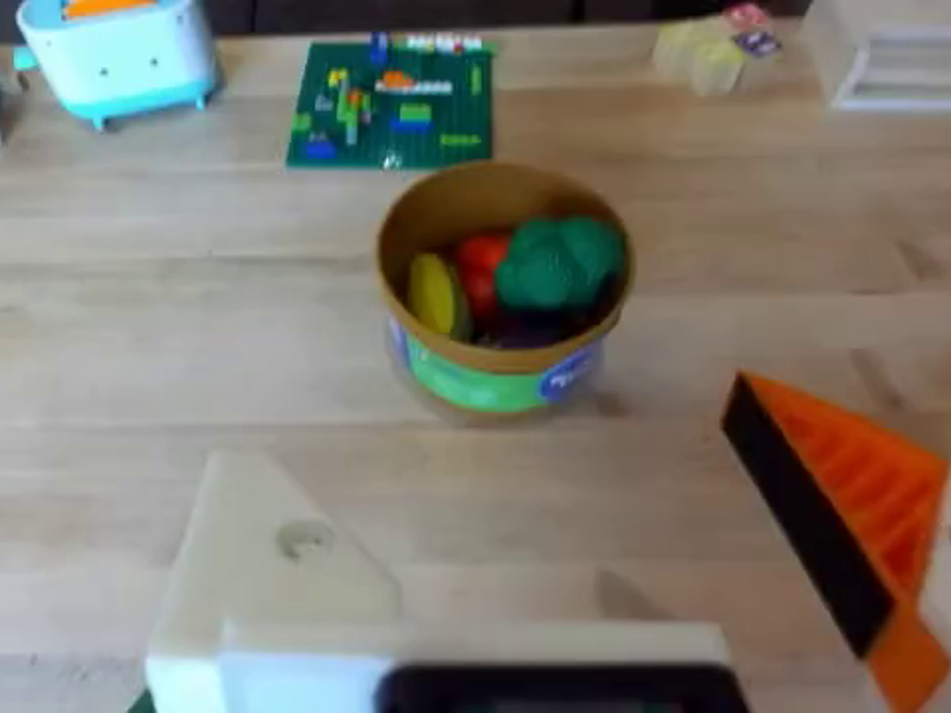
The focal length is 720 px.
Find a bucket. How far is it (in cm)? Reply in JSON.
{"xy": [502, 298], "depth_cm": 41.0}
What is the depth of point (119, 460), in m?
0.451
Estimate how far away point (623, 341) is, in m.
0.479
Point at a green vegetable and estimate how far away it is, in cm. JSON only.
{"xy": [565, 258], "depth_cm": 38.5}
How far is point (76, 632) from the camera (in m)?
0.403
